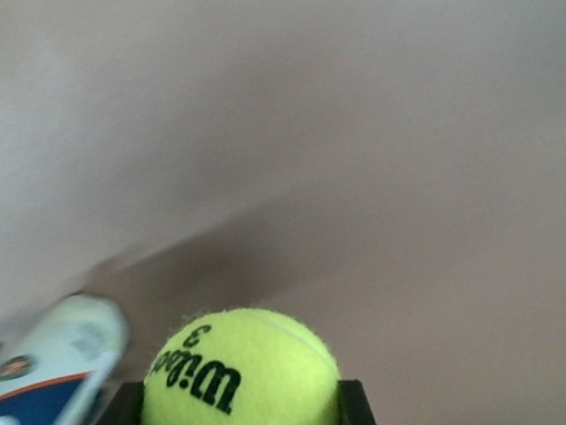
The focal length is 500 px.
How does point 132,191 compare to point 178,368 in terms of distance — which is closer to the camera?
point 178,368

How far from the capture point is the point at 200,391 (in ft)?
0.432

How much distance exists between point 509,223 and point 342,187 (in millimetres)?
134

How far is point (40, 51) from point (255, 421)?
0.339 m

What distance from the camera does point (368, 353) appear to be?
1.509ft

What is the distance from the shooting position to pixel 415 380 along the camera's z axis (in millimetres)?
469

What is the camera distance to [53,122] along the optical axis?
0.387 m

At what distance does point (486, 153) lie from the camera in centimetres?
37.0

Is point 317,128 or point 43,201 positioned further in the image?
point 43,201

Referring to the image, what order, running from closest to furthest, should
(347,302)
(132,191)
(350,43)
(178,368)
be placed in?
(178,368), (350,43), (132,191), (347,302)

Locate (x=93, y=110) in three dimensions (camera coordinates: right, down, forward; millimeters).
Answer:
(-145, -78, 381)

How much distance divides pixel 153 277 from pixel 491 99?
30.9cm

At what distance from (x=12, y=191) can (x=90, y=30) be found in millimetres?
157

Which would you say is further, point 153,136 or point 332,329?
point 332,329

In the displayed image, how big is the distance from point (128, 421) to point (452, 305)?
350mm

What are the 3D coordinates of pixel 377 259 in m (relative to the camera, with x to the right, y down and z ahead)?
(0.078, 0.039, 0.417)

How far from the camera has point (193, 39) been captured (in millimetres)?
352

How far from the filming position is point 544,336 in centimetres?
43.5

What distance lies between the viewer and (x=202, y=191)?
15.84 inches

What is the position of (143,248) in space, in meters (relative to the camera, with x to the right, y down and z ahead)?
(-0.121, 0.031, 0.431)

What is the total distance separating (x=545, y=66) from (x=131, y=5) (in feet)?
0.939

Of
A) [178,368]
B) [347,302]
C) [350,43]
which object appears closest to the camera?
[178,368]

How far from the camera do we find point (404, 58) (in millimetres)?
346
